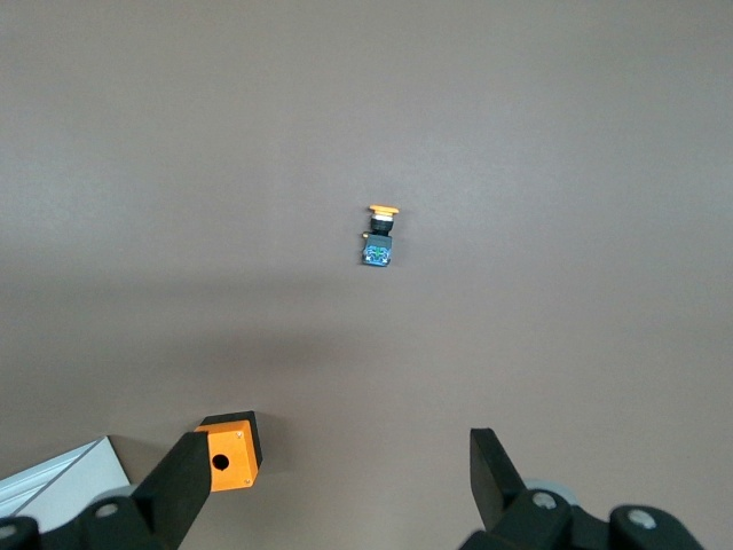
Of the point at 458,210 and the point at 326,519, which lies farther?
the point at 326,519

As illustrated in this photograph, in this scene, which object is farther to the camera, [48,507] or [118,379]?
[118,379]

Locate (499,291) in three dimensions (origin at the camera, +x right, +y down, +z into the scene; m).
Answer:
(0.180, 0.020, 0.612)

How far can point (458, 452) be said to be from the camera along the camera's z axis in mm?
637

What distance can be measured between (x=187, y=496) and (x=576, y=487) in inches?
26.52

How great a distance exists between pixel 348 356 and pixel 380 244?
6.50 inches

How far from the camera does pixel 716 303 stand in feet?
2.027

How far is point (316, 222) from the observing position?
0.598m

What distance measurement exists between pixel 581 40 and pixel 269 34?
16.01 inches

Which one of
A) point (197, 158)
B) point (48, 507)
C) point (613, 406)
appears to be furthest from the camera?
point (613, 406)

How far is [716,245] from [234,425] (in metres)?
0.701

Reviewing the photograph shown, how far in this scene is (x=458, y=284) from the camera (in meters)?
0.610

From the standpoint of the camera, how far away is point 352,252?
603 millimetres

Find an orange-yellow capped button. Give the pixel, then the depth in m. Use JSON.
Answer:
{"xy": [379, 237], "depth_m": 0.574}

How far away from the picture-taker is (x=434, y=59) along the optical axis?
576 millimetres

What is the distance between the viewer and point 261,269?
60.3 cm

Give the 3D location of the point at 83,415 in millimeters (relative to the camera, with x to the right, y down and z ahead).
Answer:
(-404, 196, 620)

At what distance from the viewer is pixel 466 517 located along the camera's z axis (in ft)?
2.127
